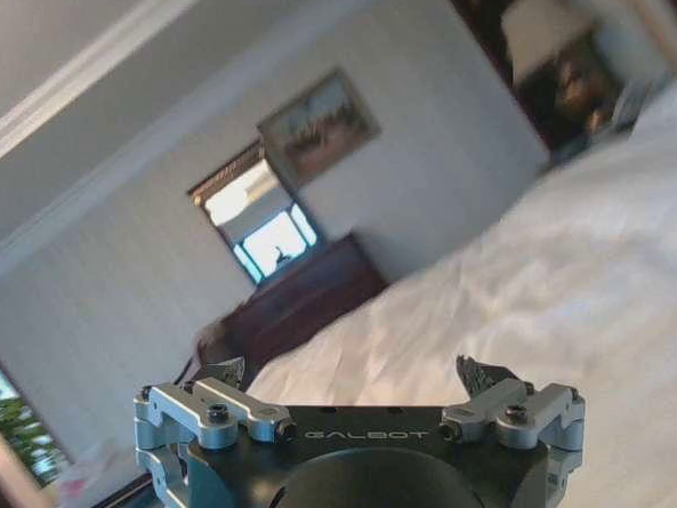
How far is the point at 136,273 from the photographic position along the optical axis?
12.190 ft

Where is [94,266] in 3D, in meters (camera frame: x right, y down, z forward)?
(-2.079, 0.107, 3.735)

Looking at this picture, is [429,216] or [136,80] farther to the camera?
[429,216]

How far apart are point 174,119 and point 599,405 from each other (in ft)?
12.22

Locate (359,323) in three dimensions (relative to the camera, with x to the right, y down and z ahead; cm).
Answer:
(6.4, 22.1, 141.7)

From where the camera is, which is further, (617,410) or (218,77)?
(218,77)

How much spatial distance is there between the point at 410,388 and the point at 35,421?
4354 millimetres

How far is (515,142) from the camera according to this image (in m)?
3.43

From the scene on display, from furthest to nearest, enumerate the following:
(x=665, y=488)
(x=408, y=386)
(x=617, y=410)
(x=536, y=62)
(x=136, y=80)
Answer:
(x=136, y=80) > (x=536, y=62) > (x=408, y=386) > (x=617, y=410) > (x=665, y=488)

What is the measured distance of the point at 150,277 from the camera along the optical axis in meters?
3.71

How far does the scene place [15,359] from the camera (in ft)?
12.62

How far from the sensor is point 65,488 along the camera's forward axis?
3217 millimetres

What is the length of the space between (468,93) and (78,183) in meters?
3.20

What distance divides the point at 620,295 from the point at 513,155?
10.254 feet

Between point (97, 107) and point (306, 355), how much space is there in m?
2.43

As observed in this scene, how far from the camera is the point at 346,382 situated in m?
0.93

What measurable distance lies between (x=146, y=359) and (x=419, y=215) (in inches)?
101.97

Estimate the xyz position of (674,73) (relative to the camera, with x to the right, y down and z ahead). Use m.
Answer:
(1.397, -0.751, 1.893)

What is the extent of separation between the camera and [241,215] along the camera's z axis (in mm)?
3590

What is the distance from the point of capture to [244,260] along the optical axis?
11.859 feet

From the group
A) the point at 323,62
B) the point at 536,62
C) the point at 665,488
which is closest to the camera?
the point at 665,488

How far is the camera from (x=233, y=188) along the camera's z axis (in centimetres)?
357.4

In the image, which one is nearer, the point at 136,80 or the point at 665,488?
the point at 665,488
